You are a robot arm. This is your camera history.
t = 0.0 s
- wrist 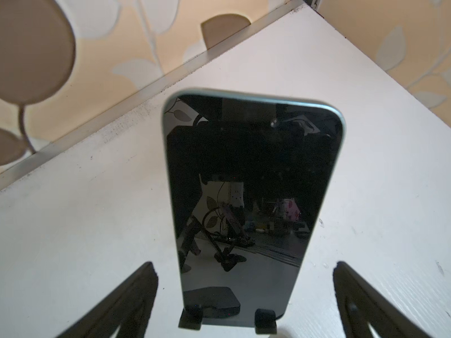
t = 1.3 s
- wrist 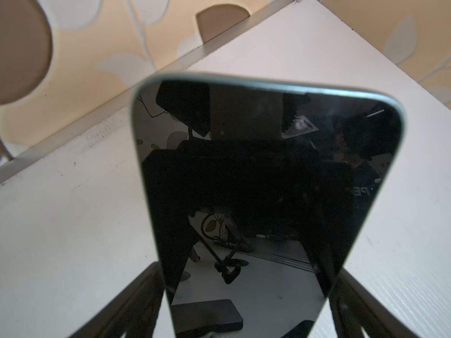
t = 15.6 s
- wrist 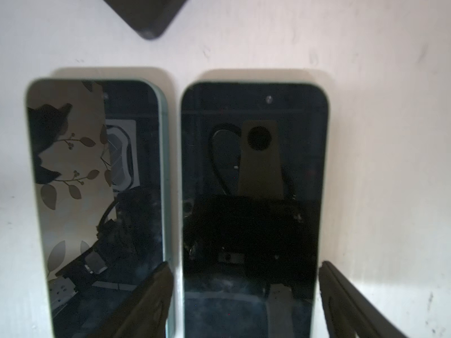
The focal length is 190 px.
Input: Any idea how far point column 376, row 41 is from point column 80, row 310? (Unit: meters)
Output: 0.210
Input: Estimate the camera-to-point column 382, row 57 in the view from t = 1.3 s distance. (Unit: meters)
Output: 0.257
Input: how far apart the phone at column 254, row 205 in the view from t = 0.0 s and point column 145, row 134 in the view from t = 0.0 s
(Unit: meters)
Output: 0.217
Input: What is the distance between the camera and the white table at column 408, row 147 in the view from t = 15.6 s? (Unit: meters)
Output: 0.087
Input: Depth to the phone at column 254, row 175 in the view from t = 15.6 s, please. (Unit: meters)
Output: 0.094
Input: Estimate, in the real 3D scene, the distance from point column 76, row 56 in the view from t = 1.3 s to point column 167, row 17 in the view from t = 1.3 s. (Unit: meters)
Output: 0.108
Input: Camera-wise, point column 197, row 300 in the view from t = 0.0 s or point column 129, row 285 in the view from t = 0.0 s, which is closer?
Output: point column 129, row 285 in the view from t = 0.0 s
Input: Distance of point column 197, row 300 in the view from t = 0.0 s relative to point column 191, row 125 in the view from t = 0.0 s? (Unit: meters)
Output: 0.119
